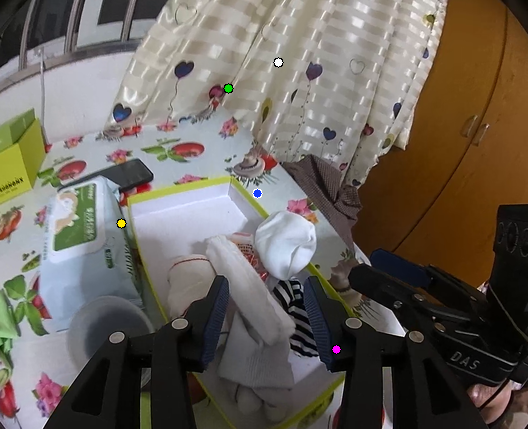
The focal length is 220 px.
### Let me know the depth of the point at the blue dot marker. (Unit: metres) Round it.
The range from the camera to the point at the blue dot marker is 0.35 m.

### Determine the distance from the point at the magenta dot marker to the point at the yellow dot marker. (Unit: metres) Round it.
From the point at the magenta dot marker to the point at the yellow dot marker it is 0.22 m.

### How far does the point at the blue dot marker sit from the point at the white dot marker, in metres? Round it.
The real-world distance between the point at the white dot marker and the point at the blue dot marker is approximately 0.39 m.

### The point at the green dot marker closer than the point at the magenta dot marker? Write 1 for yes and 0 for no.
0

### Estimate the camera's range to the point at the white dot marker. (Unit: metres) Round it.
The image puts the point at the white dot marker at a depth of 0.47 m.

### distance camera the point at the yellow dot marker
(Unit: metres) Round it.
From where the picture was taken, the point at the yellow dot marker is about 0.19 m away.

